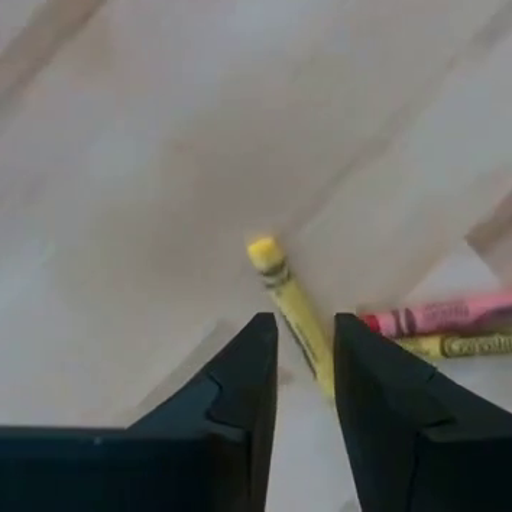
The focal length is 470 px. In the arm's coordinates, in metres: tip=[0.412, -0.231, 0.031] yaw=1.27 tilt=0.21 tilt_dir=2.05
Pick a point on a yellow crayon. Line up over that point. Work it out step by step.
Yellow crayon: pixel (294, 313)
Going straight down, the gripper lands at: (283, 294)
Offset right in the picture ~ 0.003 m
Offset up in the picture ~ -0.006 m
Picture right, in the arm's axes = (cos(yaw), sin(yaw)) = (cos(1.27), sin(1.27)) = (0.296, 0.955)
Picture up, in the arm's axes = (-sin(yaw), cos(yaw)) = (-0.955, 0.296)
Move = offset right * picture right + offset up * picture up = 0.003 * (0.296, 0.955) + (-0.006) * (-0.955, 0.296) = (0.007, 0.001) m
Goal = tip + move = (0.412, -0.231) + (0.007, 0.001) = (0.419, -0.230) m
Length of the move = sqrt(0.007**2 + 0.001**2) = 0.007 m
Lined up before the move (within 0.02 m)? 0.007 < 0.02, so yes
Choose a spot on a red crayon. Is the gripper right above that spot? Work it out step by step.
Red crayon: pixel (492, 304)
Going straight down, the gripper lands at: (283, 294)
Offset right in the picture ~ 0.069 m
Offset up in the picture ~ -0.006 m
Picture right, in the arm's axes = (cos(yaw), sin(yaw)) = (cos(1.27), sin(1.27)) = (0.296, 0.955)
Picture up, in the arm's axes = (-sin(yaw), cos(yaw)) = (-0.955, 0.296)
Move = offset right * picture right + offset up * picture up = 0.069 * (0.296, 0.955) + (-0.006) * (-0.955, 0.296) = (0.026, 0.064) m
Goal = tip + move = (0.412, -0.231) + (0.026, 0.064) = (0.438, -0.167) m
Length of the move = sqrt(0.026**2 + 0.064**2) = 0.069 m
Lined up (within 0.02 m)? 0.069 >= 0.02, so no
